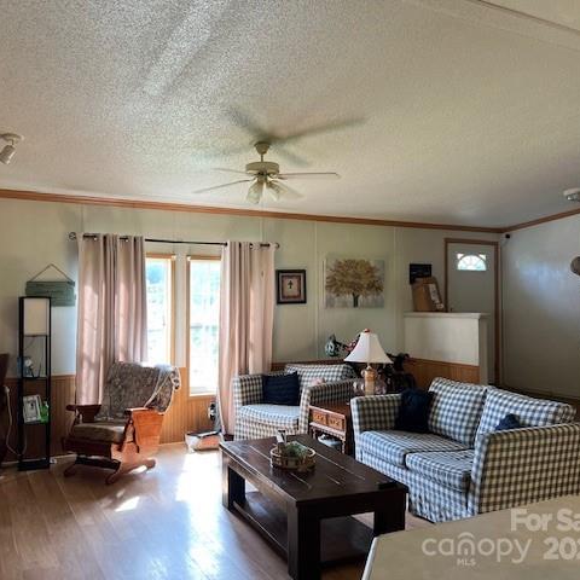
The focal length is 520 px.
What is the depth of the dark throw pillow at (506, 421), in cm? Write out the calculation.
Opposite edges: (494, 428), (522, 424)
Real size ≈ 17.7 cm
Size in pixels = √((522 - 494)² + (428 - 424)²) = 28 px
Depth = focal length · real size / size in pixels = 520 · 17.7 / 28 = 328.7 cm
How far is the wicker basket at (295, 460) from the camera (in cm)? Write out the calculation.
Opposite edges: (270, 460), (315, 460)
Real size ≈ 28.1 cm
Size in pixels = 315 - 270 = 45 px
Depth = focal length · real size / size in pixels = 520 · 28.1 / 45 = 324.7 cm
